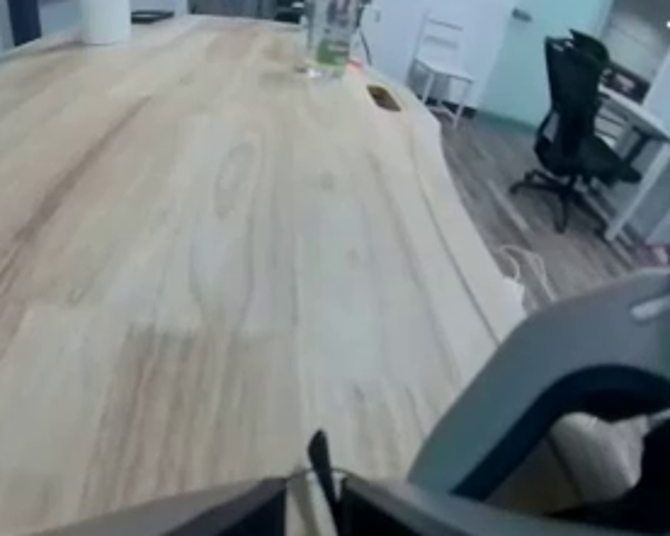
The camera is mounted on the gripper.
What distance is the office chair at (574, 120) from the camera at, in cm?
180 centimetres
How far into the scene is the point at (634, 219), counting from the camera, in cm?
241 centimetres
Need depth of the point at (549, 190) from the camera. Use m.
2.40 metres
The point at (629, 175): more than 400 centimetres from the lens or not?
no
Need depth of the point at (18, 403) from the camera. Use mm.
109 millimetres
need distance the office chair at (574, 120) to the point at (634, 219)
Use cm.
122 centimetres
